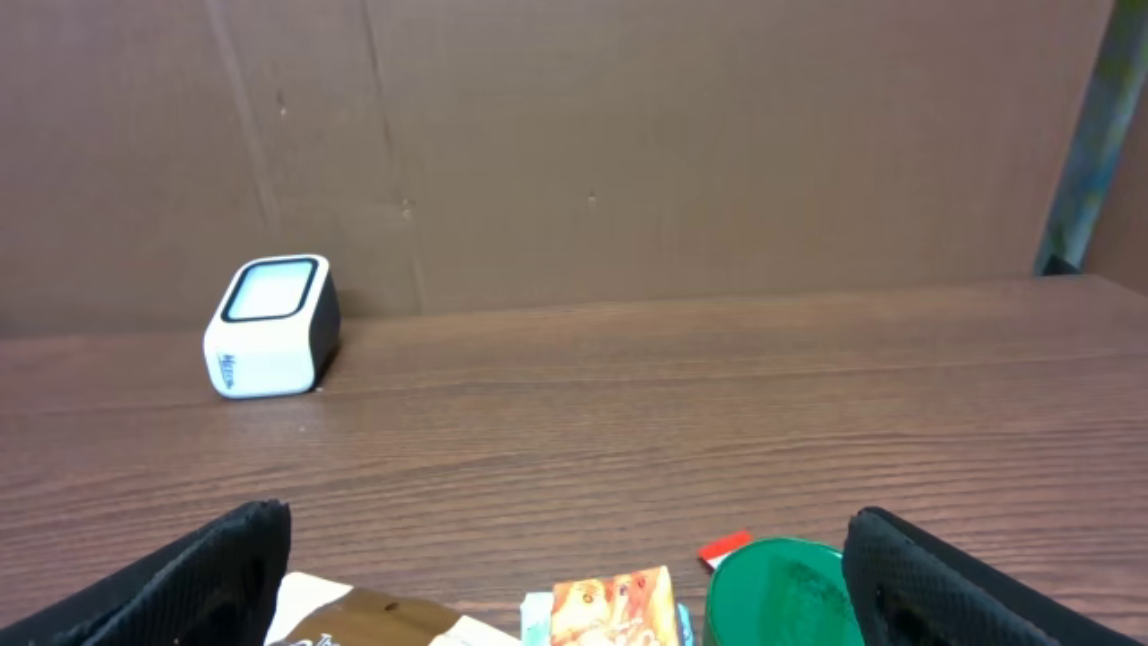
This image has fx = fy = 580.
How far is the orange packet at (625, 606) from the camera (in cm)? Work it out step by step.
Physical size: about 4.9 cm
Edges: (553, 606), (675, 606)
Size in the image = 675 - 553 = 122 px
Depth = focal length * physical size / size in the image = 580 * 4.9 / 122 = 23.3 cm
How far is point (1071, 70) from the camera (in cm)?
54.0
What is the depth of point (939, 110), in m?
0.554
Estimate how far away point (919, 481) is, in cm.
35.2
